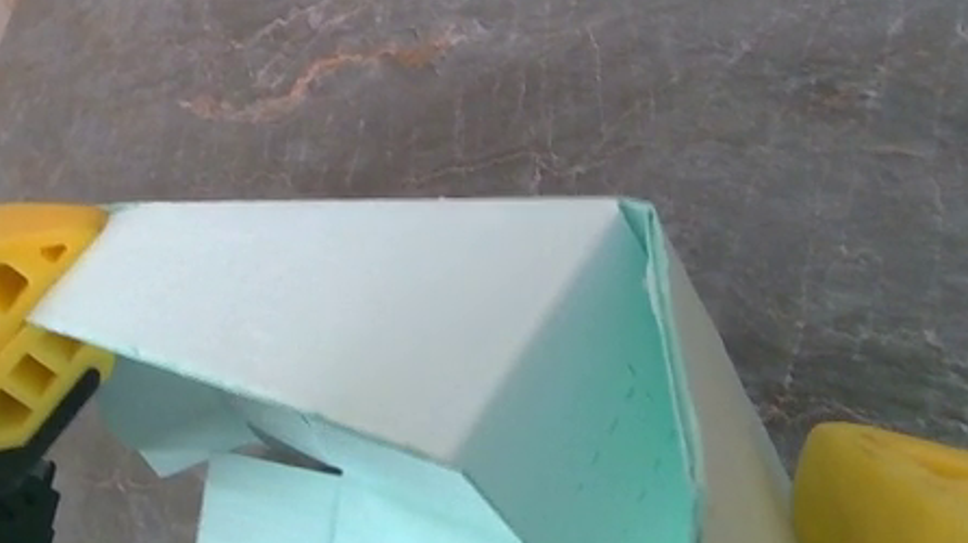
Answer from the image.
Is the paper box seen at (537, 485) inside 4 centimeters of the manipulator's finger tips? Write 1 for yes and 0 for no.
1
